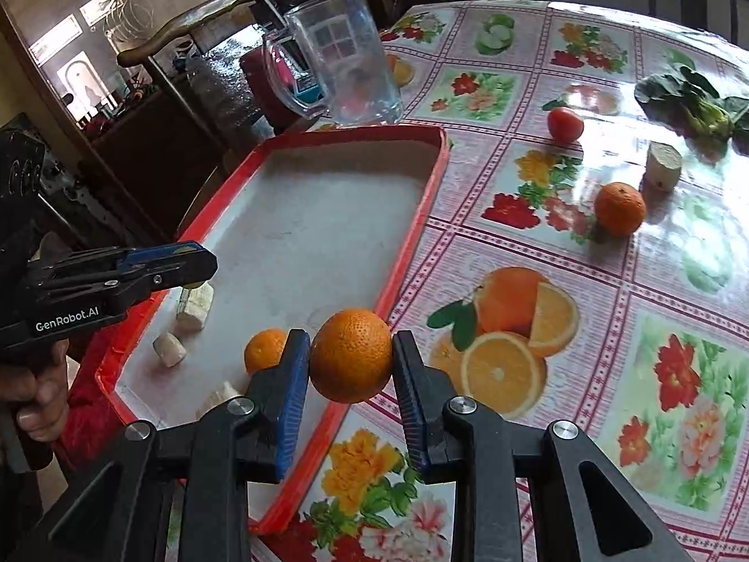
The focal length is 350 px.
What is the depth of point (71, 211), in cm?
92.5
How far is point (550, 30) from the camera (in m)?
0.320
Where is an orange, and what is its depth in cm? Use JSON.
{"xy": [351, 356], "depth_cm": 10.9}
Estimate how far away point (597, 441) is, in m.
0.115
